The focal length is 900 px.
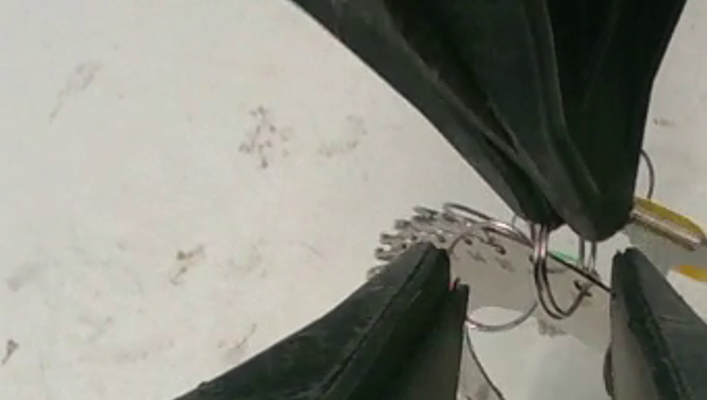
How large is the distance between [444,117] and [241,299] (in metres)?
0.296

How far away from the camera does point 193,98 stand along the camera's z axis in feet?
1.645

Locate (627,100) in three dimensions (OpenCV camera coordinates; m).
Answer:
(0.045, -0.016, 0.142)

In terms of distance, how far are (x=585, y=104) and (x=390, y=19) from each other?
36 mm

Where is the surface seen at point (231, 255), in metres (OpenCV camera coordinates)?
(-0.053, 0.025, 0.437)

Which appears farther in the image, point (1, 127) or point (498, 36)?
point (1, 127)

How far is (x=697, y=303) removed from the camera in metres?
0.319

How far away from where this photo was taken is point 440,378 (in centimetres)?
12.9

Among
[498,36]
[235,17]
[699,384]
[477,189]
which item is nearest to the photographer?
[699,384]

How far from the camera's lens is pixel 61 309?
470mm

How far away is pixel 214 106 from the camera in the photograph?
49.1cm

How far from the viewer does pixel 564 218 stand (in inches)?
5.97

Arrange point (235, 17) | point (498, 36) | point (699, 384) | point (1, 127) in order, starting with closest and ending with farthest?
1. point (699, 384)
2. point (498, 36)
3. point (235, 17)
4. point (1, 127)

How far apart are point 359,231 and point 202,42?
0.174 meters

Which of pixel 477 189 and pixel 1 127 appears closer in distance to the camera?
pixel 477 189

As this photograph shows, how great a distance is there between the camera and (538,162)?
0.135 meters

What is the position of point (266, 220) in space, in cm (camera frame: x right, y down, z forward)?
(-3.7, 0.9, 43.7)

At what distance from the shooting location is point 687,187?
1.122 feet

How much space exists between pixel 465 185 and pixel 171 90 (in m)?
0.195

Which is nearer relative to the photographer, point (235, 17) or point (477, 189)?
point (477, 189)

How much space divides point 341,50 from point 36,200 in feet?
0.592

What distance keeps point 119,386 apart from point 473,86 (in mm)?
340

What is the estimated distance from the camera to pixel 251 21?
51.1cm
